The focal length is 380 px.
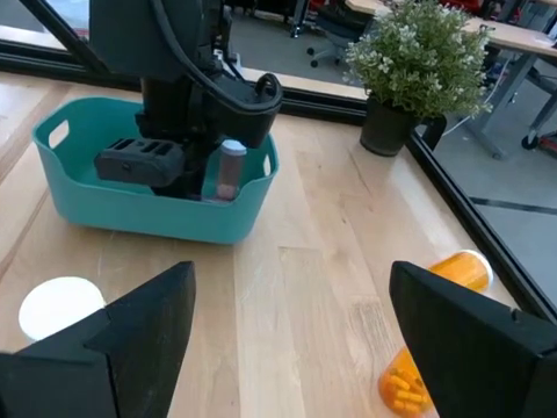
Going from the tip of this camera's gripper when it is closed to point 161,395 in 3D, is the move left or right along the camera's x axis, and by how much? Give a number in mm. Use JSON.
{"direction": "left", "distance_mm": 29}

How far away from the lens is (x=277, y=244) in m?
0.386

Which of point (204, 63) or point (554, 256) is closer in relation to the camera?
point (204, 63)

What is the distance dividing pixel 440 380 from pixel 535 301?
38.0 centimetres

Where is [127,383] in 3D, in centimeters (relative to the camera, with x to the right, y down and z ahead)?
(-2.6, 3.0, 6.3)

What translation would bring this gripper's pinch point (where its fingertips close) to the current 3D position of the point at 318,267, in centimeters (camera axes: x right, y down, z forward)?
(3.5, 3.9, 26.6)

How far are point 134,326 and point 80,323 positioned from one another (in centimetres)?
1.0

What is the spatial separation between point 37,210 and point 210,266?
0.174 meters

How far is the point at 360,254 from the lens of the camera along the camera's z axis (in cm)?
40.4

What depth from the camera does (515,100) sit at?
12.958ft

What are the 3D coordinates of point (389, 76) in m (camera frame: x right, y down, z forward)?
(0.139, -0.168, 0.482)

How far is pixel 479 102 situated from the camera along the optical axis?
1.655 ft

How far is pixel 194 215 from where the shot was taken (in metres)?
0.304

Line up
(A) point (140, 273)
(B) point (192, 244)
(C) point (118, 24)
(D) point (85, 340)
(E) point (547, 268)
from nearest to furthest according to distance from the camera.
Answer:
(D) point (85, 340), (C) point (118, 24), (A) point (140, 273), (B) point (192, 244), (E) point (547, 268)

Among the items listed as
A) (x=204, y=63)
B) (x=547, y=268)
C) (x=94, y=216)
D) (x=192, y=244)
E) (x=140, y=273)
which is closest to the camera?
(x=204, y=63)

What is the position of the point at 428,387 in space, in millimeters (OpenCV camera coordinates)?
(35, 42, 90)

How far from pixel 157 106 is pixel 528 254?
2.210 meters

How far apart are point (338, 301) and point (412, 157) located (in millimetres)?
349

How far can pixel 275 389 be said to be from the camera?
0.271m

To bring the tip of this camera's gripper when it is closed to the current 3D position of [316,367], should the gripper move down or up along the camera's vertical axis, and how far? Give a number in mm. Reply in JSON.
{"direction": "down", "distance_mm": 104}

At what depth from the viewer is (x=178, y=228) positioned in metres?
0.311

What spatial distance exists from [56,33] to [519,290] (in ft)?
2.166

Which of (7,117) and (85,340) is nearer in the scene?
(85,340)

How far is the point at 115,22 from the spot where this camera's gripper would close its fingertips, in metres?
0.167

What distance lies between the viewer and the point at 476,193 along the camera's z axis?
2.366 meters

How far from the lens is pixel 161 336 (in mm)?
78

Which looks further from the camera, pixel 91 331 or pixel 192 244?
pixel 192 244
